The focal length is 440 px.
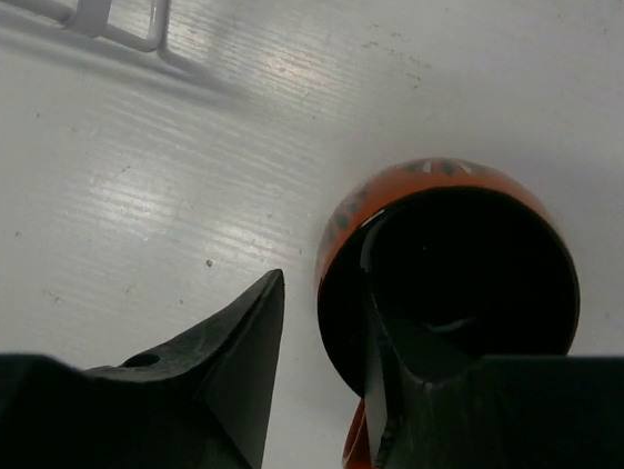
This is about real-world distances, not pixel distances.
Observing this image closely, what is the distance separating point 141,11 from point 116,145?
2.09 inches

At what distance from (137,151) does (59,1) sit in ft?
0.208

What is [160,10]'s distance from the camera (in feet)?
0.551

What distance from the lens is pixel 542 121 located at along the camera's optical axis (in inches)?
6.28

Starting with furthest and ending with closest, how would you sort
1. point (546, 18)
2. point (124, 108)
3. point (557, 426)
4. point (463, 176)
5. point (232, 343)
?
1. point (124, 108)
2. point (546, 18)
3. point (463, 176)
4. point (232, 343)
5. point (557, 426)

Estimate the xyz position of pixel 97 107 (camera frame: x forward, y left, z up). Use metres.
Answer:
(0.180, 0.087, 0.052)

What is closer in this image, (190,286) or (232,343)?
(232,343)

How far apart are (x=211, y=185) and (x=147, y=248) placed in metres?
0.041

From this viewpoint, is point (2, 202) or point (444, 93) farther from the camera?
point (2, 202)

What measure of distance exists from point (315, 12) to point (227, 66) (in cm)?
4.0

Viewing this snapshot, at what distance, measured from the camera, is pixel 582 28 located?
151 millimetres

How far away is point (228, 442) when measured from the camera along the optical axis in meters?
0.081

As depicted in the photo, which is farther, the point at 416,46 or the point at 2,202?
the point at 2,202

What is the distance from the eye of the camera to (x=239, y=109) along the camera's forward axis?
173 mm

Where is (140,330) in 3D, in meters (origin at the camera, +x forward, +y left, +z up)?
(0.200, 0.077, -0.043)

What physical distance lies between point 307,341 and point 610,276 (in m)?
0.128

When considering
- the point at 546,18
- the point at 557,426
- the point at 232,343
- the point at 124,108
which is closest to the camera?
the point at 557,426

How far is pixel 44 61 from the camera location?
178mm

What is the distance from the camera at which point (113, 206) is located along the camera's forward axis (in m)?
0.188

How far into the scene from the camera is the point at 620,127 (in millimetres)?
156

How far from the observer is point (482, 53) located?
157mm

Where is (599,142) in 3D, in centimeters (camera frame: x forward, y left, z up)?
(15.9, -10.9, 3.5)

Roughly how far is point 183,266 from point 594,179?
0.171 meters
